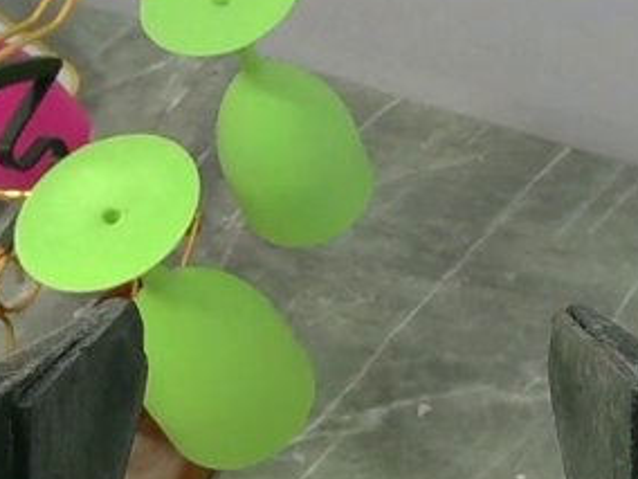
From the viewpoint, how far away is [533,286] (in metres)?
0.626

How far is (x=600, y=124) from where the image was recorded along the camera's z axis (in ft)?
2.185

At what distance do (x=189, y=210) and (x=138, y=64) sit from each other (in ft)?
1.667

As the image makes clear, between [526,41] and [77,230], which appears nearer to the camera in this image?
[77,230]

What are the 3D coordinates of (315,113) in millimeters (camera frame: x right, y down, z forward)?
(-1, -68, 475)

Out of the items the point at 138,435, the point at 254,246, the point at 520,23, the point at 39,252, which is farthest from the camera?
the point at 254,246

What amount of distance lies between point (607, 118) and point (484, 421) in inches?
9.92

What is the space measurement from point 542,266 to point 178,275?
0.322m

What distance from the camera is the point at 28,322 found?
0.667 m

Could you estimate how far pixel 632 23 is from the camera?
579 mm

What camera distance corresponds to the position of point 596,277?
24.56 inches

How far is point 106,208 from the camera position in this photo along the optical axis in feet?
1.160

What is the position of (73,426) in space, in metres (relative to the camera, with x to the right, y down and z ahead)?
(-0.032, 0.025, 0.120)

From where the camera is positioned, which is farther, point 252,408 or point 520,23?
point 520,23

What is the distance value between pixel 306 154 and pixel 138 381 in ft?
1.102

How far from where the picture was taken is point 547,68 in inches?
25.57

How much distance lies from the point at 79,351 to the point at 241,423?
0.333 metres

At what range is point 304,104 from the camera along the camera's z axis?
0.471 m

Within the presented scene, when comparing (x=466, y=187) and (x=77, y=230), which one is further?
(x=466, y=187)

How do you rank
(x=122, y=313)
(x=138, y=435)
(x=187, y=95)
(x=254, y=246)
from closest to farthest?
(x=122, y=313)
(x=138, y=435)
(x=254, y=246)
(x=187, y=95)

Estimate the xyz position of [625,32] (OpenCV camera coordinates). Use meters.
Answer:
(0.210, -0.141, 0.587)

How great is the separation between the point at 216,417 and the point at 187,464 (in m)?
0.149

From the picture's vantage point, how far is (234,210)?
2.308ft
